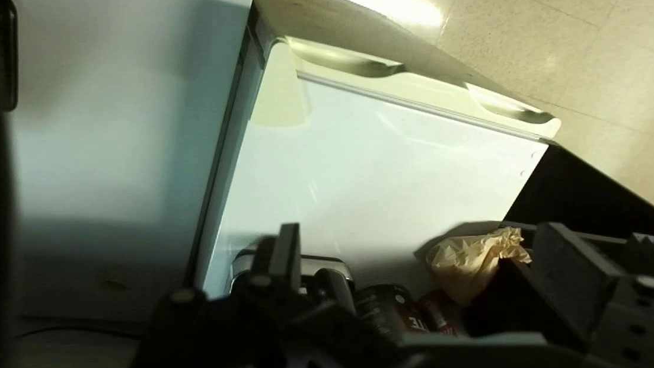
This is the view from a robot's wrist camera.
Give the range difference of the point at (571, 147) relative to the point at (123, 57).
1: 1173mm
2: 1704mm
3: 807mm
-> 1
Say the depth of the point at (17, 327).
1: 1722mm
2: 864mm
-> 2
Tell me if the point at (178, 178) is farther away than the point at (120, 52).
1: Yes
2: No
-> 1
